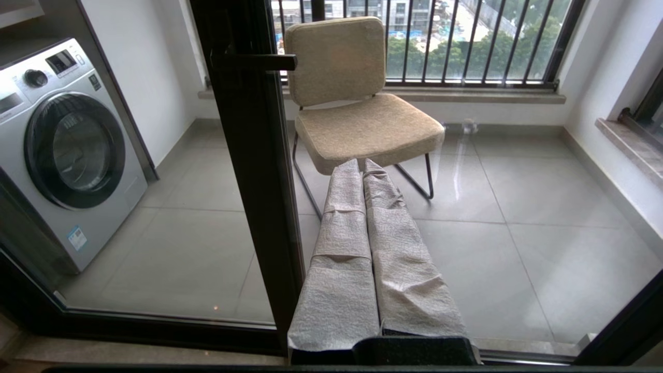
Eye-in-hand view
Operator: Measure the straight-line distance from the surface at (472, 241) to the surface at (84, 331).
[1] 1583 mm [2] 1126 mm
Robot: [1] 1583 mm
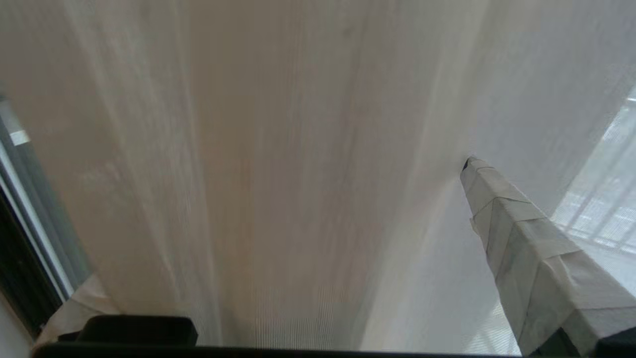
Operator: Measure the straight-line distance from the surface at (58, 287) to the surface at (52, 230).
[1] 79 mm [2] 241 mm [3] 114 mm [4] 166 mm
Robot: [4] 166 mm
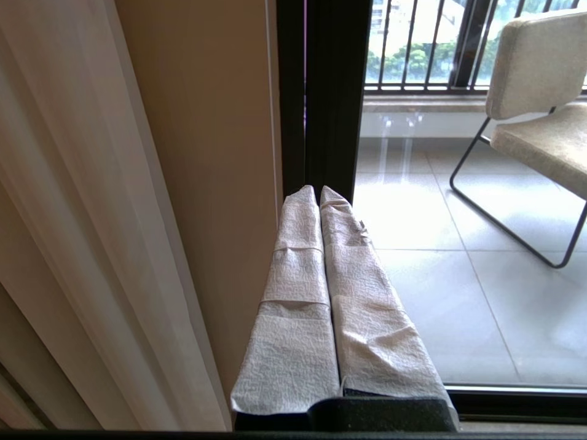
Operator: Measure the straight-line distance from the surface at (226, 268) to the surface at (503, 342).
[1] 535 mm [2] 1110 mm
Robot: [2] 1110 mm
